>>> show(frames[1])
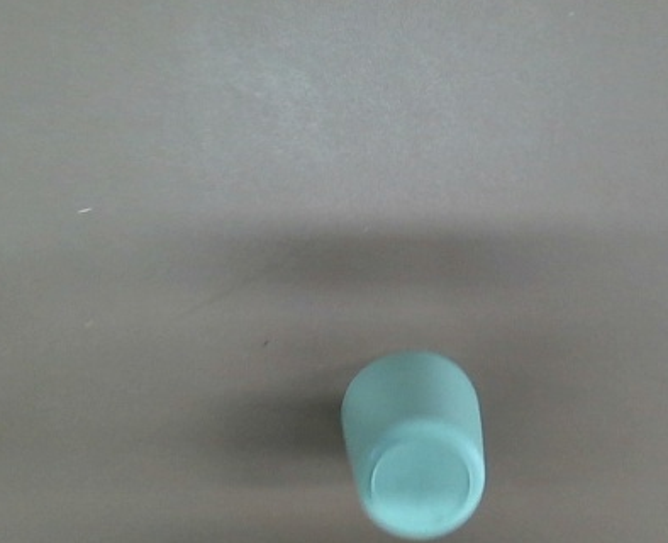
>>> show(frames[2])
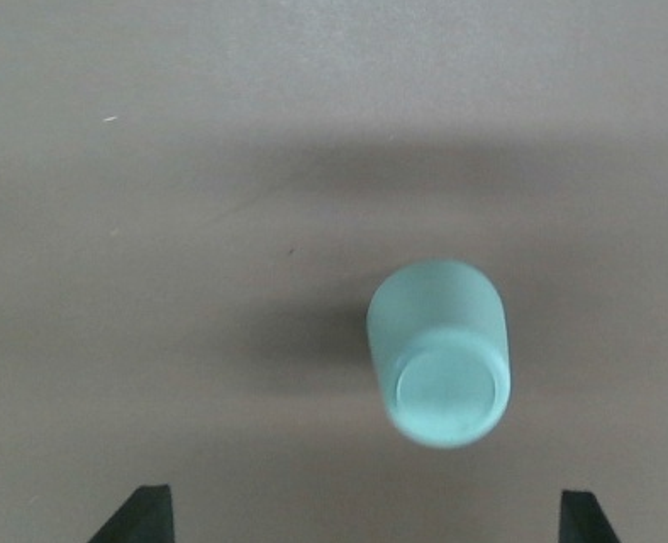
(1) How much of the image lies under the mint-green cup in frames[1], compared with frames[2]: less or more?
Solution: less
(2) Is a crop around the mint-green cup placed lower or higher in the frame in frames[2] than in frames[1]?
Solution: higher
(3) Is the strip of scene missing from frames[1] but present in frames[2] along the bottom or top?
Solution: bottom
